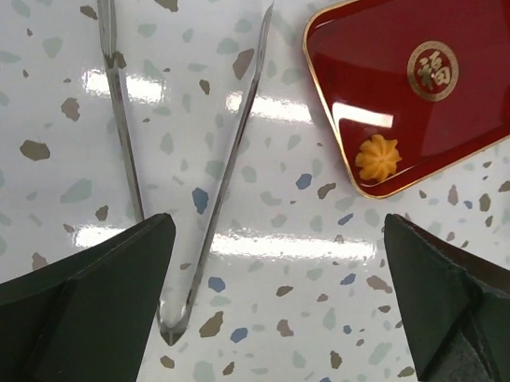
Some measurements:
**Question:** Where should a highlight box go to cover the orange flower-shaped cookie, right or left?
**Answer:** right

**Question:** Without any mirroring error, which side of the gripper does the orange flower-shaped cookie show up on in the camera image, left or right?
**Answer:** right

